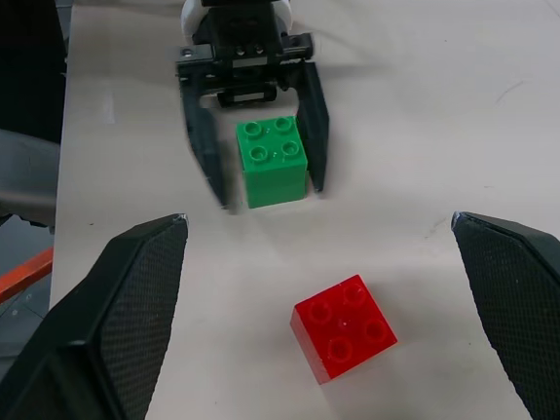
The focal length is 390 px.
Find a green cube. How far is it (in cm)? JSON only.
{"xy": [273, 156], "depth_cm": 18.9}
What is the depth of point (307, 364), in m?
0.172
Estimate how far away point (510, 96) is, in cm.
26.6
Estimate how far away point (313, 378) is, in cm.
16.9
